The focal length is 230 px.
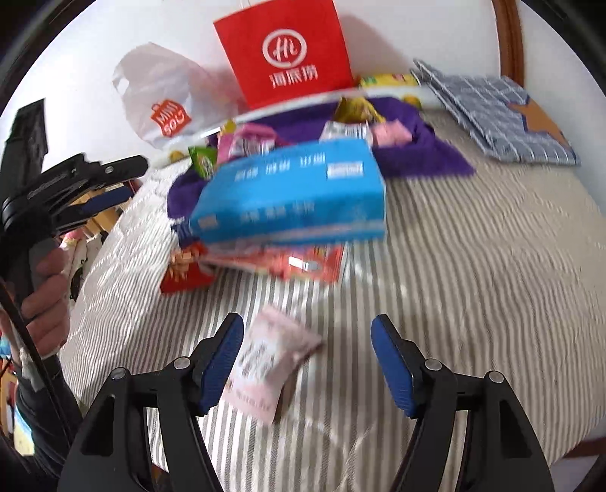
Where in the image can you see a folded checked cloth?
[496,117]

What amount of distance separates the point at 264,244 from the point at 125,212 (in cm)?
42.1

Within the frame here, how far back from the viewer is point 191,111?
372 millimetres

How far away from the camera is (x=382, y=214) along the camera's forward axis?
0.159 m

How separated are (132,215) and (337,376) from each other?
1.513 ft

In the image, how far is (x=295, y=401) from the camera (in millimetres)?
127

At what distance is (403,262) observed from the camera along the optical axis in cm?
16.7

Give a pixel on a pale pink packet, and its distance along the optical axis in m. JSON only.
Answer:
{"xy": [269, 371], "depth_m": 0.127}

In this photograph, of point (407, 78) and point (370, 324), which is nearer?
point (370, 324)

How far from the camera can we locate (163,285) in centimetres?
18.2

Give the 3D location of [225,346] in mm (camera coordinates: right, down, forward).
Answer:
(-34, 36, 87)

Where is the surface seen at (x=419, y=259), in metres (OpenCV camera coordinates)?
(0.085, 0.001, 0.165)

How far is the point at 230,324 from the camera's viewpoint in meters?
0.099

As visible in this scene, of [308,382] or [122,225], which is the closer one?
[308,382]

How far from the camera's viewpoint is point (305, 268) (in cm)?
17.0

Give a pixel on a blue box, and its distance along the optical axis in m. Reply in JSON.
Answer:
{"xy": [295, 193], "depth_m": 0.156}

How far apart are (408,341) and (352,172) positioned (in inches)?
4.66

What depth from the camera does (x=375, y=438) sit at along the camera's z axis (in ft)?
0.336

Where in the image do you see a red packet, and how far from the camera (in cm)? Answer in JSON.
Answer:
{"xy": [182, 273], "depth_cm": 18.3}

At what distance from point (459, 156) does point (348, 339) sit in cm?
23.0

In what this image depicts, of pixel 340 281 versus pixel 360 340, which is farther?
pixel 340 281
